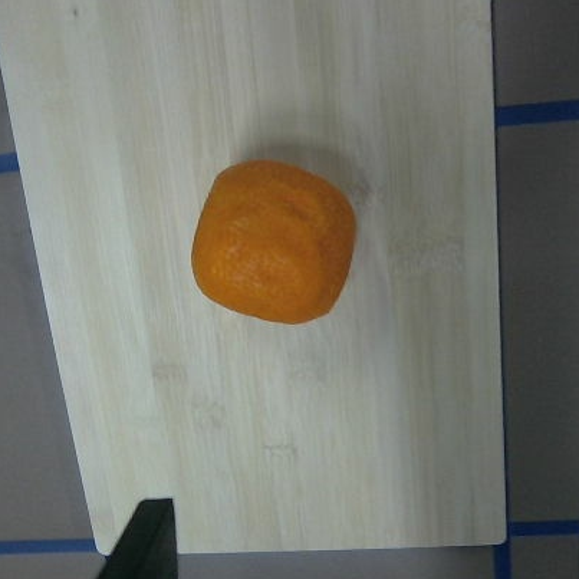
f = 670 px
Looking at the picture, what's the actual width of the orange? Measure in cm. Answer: 6.9 centimeters
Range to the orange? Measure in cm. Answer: 27.8 centimeters
